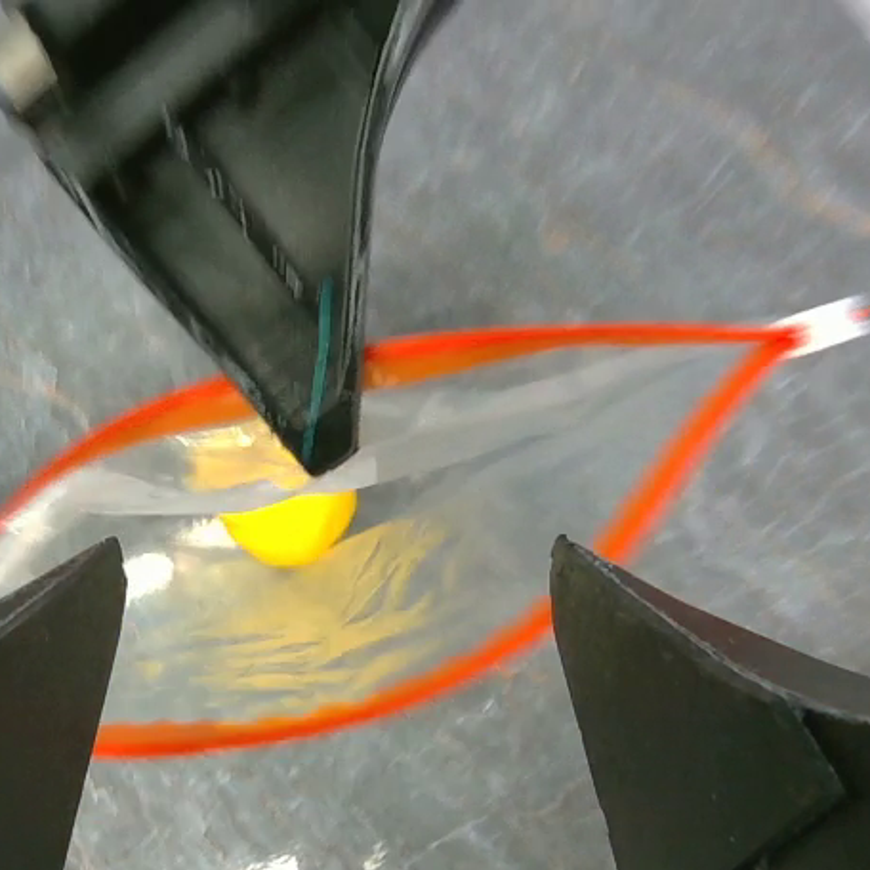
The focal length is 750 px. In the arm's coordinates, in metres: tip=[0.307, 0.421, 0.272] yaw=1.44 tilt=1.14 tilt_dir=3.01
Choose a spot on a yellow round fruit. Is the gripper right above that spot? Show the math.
Yellow round fruit: pixel (292, 533)
Where the gripper would land: (342, 629)
Gap right in the image ≈ -0.024 m
Gap up in the image ≈ 0.044 m
Image right, in the arm's axes = (cos(yaw), sin(yaw)) = (cos(1.44), sin(1.44)) = (0.130, 0.991)
Image up, in the arm's axes = (-sin(yaw), cos(yaw)) = (-0.991, 0.130)
Move = gap right · image right + gap up · image up = -0.024 · (0.130, 0.991) + 0.044 · (-0.991, 0.130) = (-0.047, -0.018) m
New position = tip + move = (0.307, 0.421) + (-0.047, -0.018) = (0.260, 0.403) m
Distance to move = √((-0.047)² + (-0.018)²) = 0.050 m
Lined up (within 0.02 m)? 0.050 ≥ 0.02, so no
